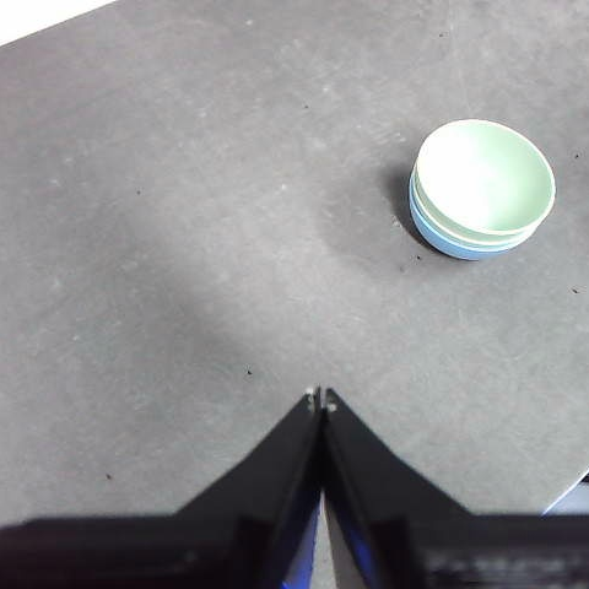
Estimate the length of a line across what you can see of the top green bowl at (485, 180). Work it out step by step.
Real size ~ 13.6 cm
Opposite edges: (416, 179), (554, 179)
Apparent size = 554 - 416 = 138 px
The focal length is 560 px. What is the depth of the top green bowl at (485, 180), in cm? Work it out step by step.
Depth = focal length * real size / apparent size = 560 * 13.6 / 138 = 55.2 cm
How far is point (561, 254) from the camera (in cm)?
61.1
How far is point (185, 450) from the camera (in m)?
0.488
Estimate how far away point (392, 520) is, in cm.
6.6
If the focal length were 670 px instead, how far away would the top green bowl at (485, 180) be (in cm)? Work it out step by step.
Depth = focal length * real size / apparent size = 670 * 13.6 / 138 = 66.0 cm
